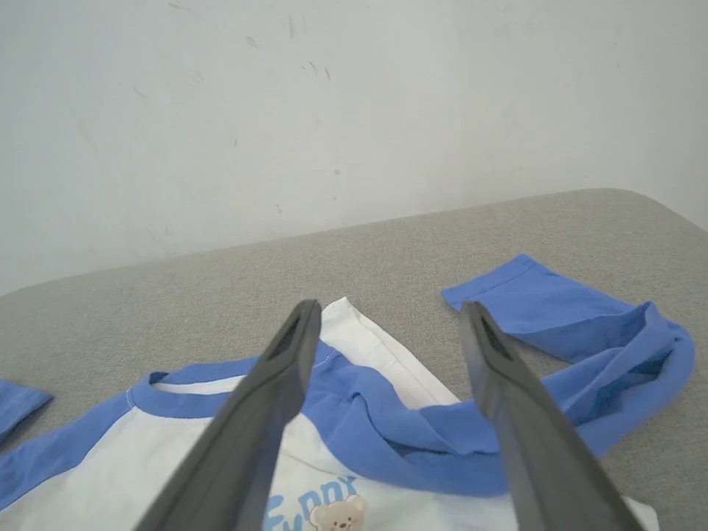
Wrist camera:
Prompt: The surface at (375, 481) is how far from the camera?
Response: 0.197 m

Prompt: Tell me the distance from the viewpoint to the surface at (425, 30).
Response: 0.516 m

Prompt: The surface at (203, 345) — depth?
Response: 0.360 m

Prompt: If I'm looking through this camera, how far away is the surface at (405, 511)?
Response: 0.190 m

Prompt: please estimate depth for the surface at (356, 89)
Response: 0.571 m

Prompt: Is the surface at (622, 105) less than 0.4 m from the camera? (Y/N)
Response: N

